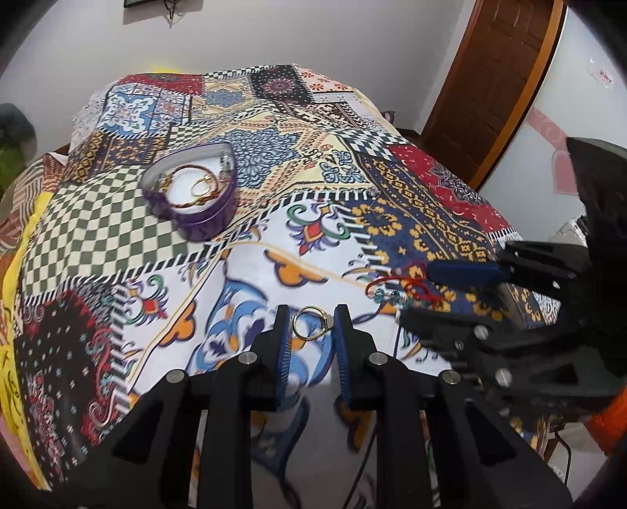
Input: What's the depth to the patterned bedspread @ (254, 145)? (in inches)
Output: 10.6 inches
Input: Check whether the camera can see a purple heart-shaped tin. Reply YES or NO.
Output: YES
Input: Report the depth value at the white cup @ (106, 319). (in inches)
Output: The camera can't see the white cup from here.
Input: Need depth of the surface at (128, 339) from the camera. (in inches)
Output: 4.8 inches
